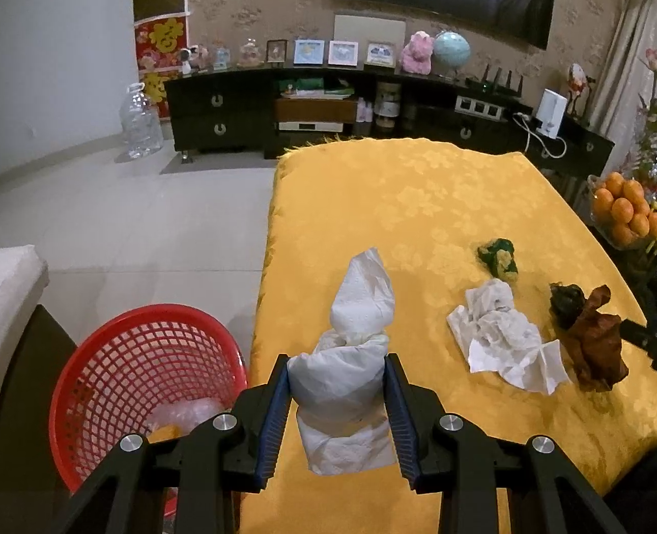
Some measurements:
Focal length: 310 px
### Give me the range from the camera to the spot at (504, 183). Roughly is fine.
54 cm

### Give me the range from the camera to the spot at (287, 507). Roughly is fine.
17 cm

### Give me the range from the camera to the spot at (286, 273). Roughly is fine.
33 cm

